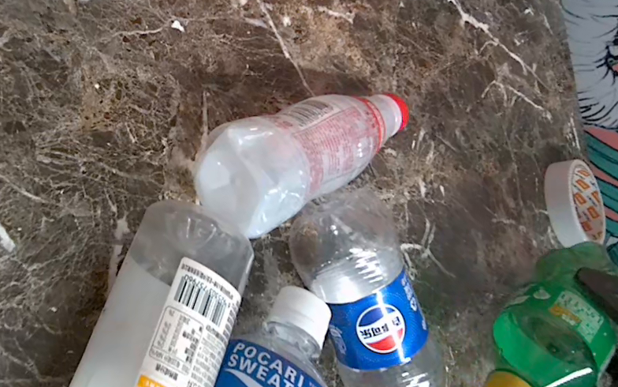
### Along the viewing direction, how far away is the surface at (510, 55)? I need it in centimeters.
Looks like 66 cm.

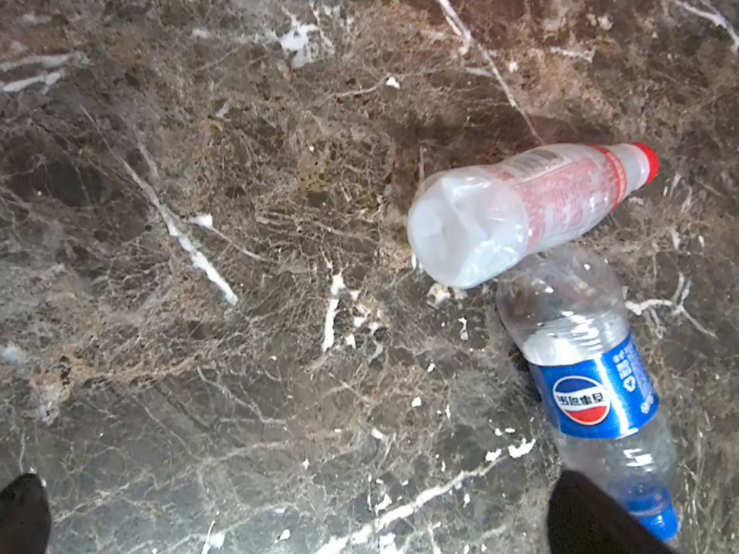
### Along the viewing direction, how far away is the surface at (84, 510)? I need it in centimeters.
Looks like 22 cm.

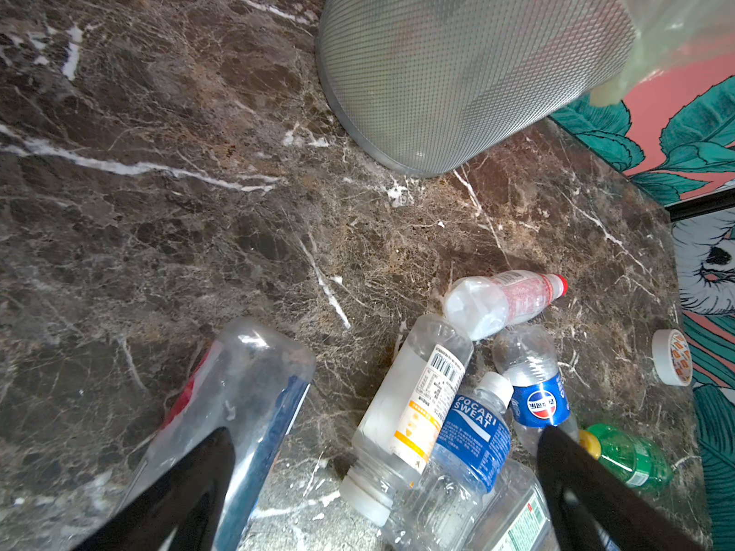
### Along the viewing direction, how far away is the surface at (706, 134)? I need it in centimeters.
Looks like 52 cm.

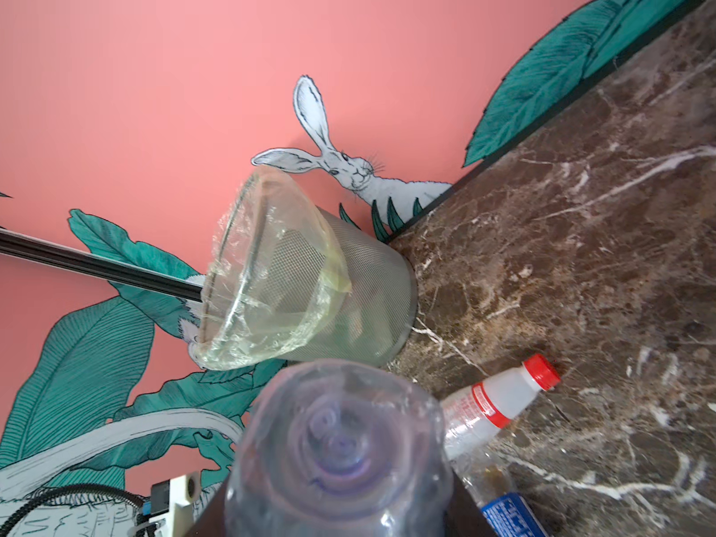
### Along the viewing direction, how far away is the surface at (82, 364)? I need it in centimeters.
Looks like 60 cm.

